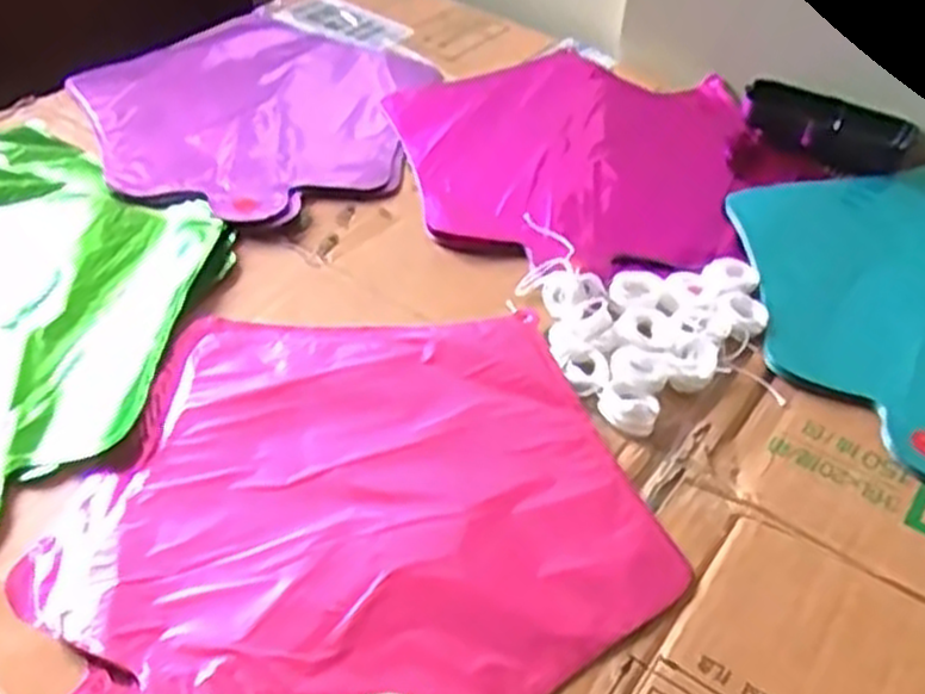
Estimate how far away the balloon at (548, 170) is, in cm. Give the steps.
Edge pixels: (387, 114), (744, 121)
True size ≈ 23.2 cm
Size in the image = sqrt((744 - 387)^2 + (121 - 114)^2) = 357 px
Focal length ≈ 920 px
Depth = focal length * true size / size in the image = 920 * 23.2 / 357 = 59.8 cm
